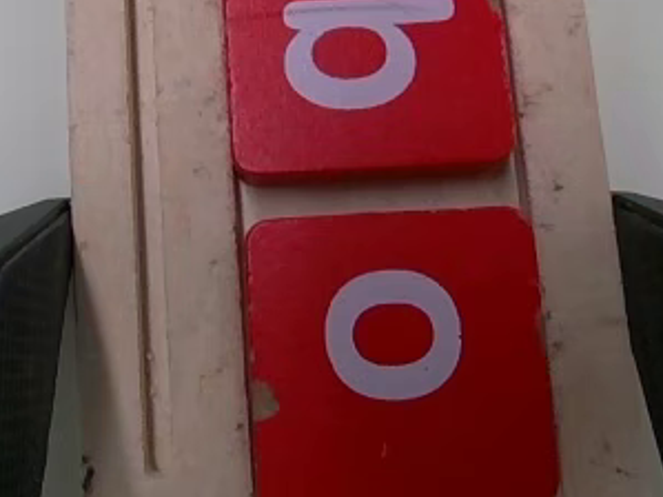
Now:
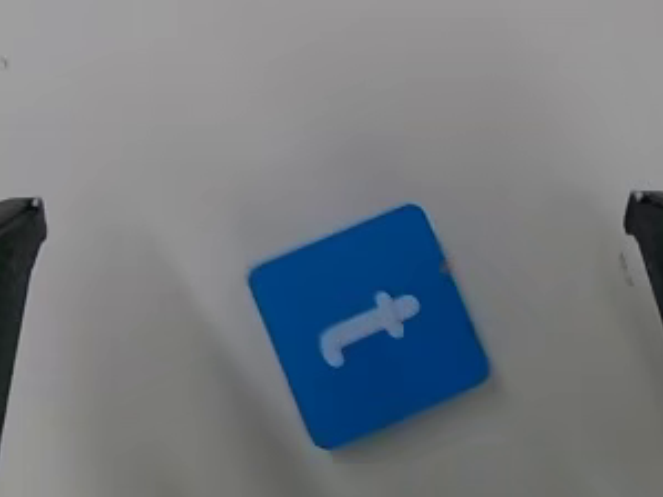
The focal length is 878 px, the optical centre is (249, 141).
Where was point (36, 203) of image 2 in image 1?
on the gripper
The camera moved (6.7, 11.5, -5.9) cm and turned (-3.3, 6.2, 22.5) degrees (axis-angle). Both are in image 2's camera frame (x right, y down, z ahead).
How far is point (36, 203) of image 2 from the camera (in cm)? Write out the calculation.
Same point in image 1: it moves with the camera, so can't triangulate
Depth ≈ 10.0 cm
